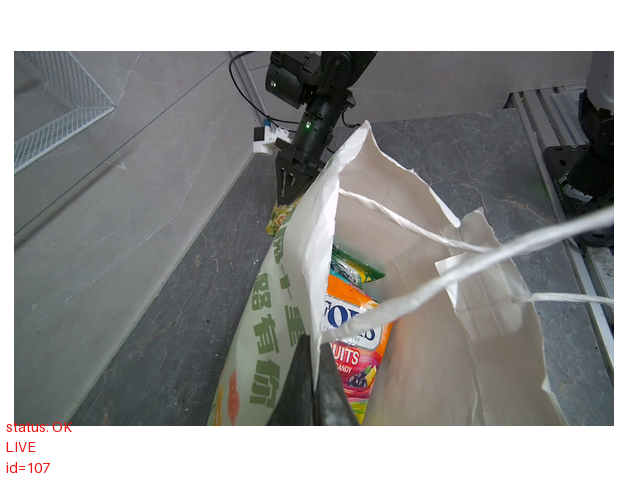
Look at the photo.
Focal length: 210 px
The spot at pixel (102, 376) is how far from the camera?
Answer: around 15.3 inches
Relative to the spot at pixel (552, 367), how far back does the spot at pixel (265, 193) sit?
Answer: around 13.3 inches
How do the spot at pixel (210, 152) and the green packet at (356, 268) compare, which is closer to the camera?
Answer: the green packet at (356, 268)
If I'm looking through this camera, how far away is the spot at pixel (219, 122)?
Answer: around 24.6 inches
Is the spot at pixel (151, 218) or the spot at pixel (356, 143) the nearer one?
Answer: the spot at pixel (356, 143)
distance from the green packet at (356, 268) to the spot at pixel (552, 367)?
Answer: around 9.2 inches
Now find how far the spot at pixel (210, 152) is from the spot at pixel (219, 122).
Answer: around 3.8 inches
